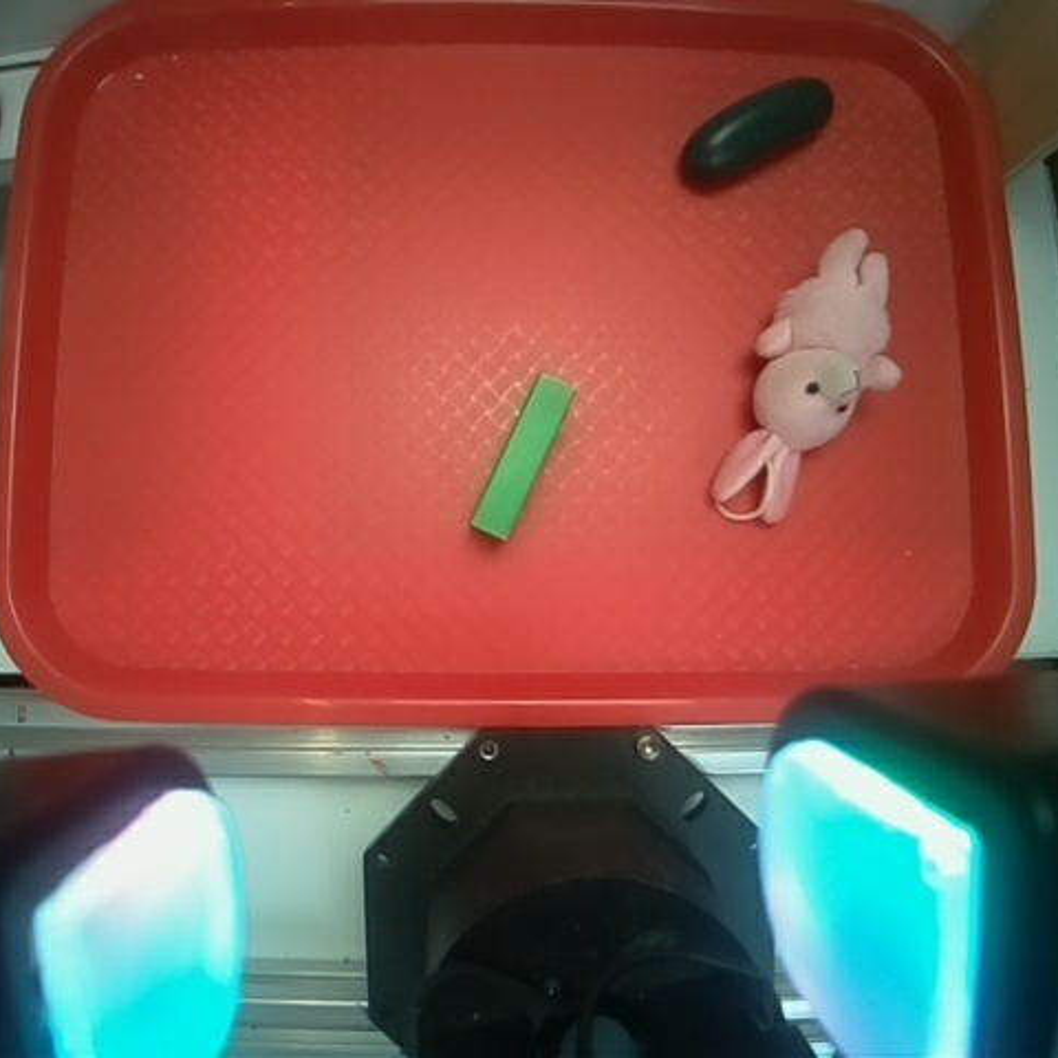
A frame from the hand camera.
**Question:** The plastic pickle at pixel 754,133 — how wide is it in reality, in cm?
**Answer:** 2.8 centimetres

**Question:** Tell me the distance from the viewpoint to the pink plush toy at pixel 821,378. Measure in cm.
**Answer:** 27.8 centimetres

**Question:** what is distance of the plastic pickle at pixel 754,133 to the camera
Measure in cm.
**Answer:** 29.4 centimetres

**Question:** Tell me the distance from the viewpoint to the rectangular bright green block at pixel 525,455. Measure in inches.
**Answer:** 11.0 inches

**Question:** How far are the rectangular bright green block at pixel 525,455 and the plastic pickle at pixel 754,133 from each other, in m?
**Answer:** 0.168 metres

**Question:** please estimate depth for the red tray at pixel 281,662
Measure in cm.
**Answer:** 29.6 centimetres

